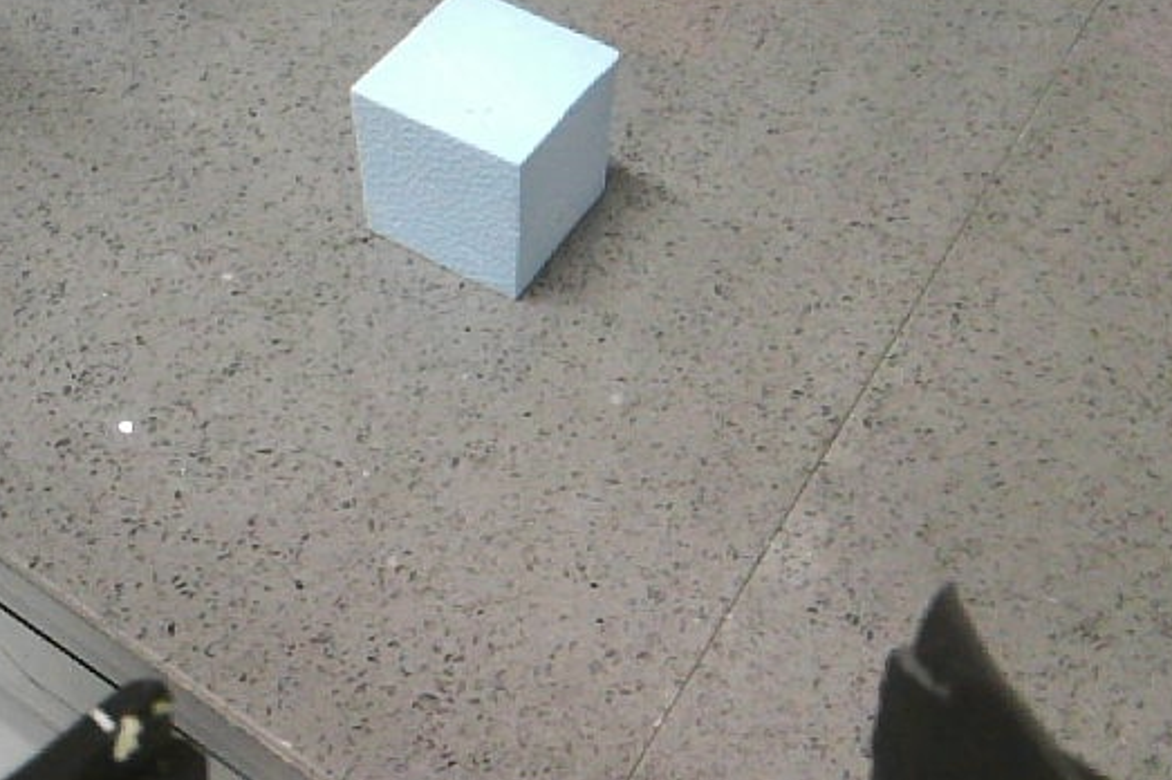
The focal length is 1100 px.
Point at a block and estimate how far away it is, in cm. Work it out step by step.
Position in the image: (482, 117)
Endpoints: (426, 256), (532, 14)
Size in pixels = sqrt((532 - 426)^2 + (256 - 14)^2) = 264 px
Actual size: about 8.1 cm
Depth = focal length * actual size / size in pixels = 1100 * 8.1 / 264 = 33.8 cm
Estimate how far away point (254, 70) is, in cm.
41.6
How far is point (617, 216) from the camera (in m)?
0.38
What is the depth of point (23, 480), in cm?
31.9
